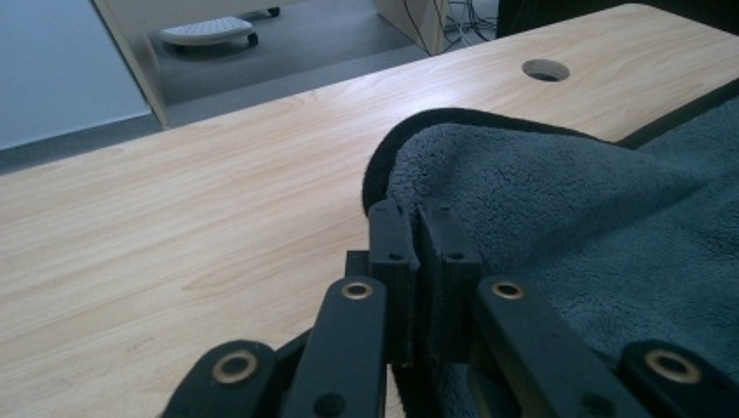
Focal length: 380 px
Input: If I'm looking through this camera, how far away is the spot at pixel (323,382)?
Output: 0.050 metres
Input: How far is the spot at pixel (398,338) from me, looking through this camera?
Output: 0.081 metres
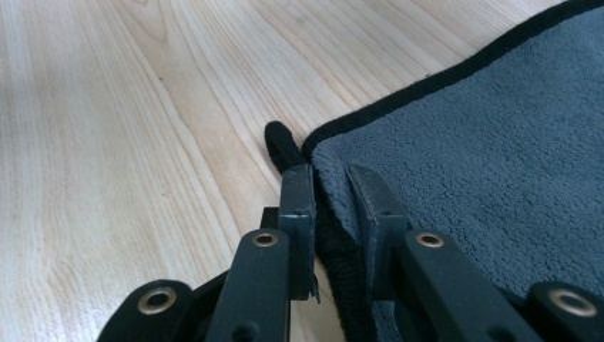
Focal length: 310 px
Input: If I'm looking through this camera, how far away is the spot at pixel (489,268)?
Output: 0.086 metres
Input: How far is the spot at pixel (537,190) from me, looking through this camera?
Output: 0.095 metres
